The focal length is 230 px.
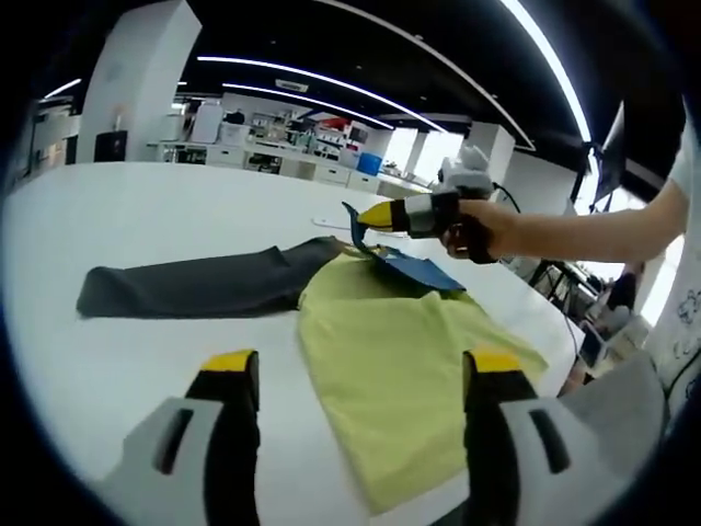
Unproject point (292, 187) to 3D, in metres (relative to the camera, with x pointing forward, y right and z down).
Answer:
(0.848, -0.260, -0.274)

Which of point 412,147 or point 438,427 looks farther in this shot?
point 412,147

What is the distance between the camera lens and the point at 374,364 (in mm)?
229

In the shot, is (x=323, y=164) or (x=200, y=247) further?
(x=323, y=164)

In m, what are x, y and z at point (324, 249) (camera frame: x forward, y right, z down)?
(0.424, -0.065, -0.016)

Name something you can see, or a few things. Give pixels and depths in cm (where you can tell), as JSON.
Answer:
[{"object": "white table", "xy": [142, 219]}, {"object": "yellow-green garment", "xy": [406, 362], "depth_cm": 24.3}, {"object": "dark grey template", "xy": [197, 287], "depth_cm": 23.4}]

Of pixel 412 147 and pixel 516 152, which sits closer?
pixel 516 152

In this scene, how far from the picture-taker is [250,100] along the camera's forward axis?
4.83 meters

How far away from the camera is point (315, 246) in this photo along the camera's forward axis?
1.384 feet

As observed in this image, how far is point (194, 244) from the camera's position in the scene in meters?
0.31

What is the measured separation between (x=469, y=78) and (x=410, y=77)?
4.299 feet

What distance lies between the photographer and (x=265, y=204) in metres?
0.59

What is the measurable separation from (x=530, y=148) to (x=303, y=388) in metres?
5.74

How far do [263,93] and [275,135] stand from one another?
58.76 inches

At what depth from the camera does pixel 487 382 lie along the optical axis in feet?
0.24

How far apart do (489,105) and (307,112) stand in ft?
16.03

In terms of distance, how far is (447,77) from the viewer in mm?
2670

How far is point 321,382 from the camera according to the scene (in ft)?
0.63
